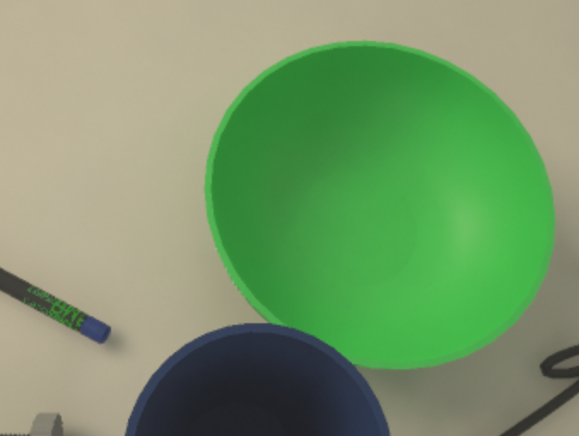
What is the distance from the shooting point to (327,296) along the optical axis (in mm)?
319

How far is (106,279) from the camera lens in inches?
12.28

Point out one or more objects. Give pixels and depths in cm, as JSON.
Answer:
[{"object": "pencil", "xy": [7, 282], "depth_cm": 29.5}, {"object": "cup", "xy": [274, 421], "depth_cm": 29.5}, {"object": "bowl", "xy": [380, 204], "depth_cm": 34.3}]

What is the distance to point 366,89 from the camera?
0.341 metres

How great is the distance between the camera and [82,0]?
0.369m

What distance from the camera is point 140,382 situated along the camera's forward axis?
0.973ft

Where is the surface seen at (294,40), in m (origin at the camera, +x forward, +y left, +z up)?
(0.379, -0.002, 0.104)

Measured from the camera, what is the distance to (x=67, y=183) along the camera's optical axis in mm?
327

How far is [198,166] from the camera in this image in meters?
0.341

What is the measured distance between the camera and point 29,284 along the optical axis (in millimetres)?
299

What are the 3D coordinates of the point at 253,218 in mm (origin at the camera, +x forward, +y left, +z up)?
(322, 19, 0)
